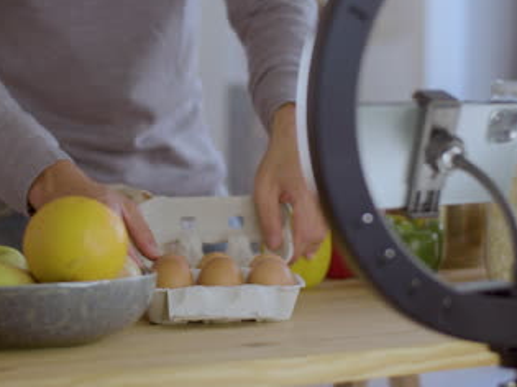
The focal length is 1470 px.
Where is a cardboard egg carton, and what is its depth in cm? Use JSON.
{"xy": [209, 236], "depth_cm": 176.2}
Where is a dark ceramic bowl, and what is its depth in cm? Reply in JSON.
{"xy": [27, 310], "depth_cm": 133.0}
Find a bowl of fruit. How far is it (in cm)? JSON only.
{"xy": [33, 282], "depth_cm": 137.1}
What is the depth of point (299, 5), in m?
1.996
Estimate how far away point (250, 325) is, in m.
1.479
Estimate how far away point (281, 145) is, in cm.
178.2
